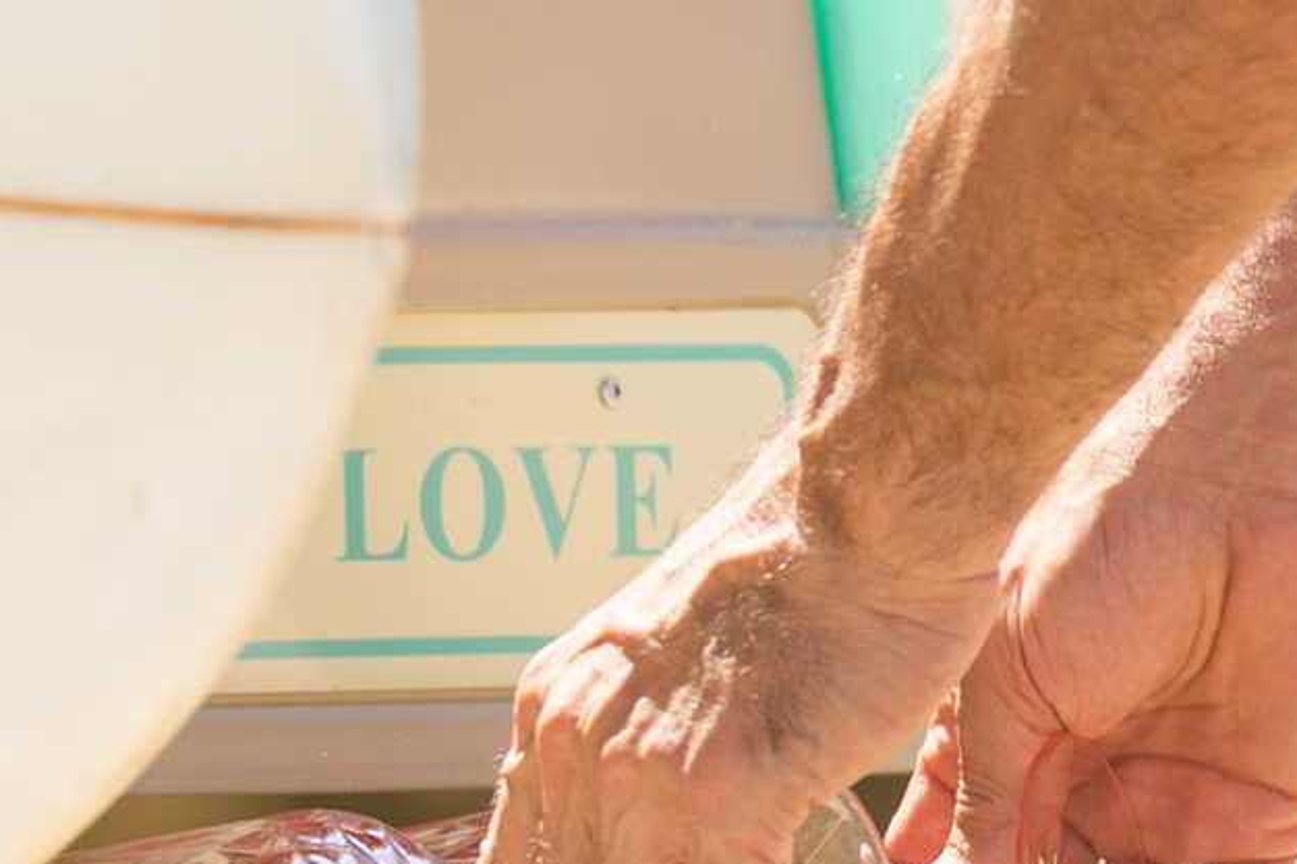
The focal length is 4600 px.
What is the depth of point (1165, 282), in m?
1.104
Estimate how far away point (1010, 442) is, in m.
1.119
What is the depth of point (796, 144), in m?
1.268
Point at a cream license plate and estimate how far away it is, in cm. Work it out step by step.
Pixel: (512, 487)
Endpoints: (218, 695), (794, 309)
Size in the image = √((794 − 218)² + (695 − 309)²) = 693 px
True size ≈ 18.8 cm
Depth = focal length × true size / size in the image = 4600 × 18.8 / 693 = 124.8 cm
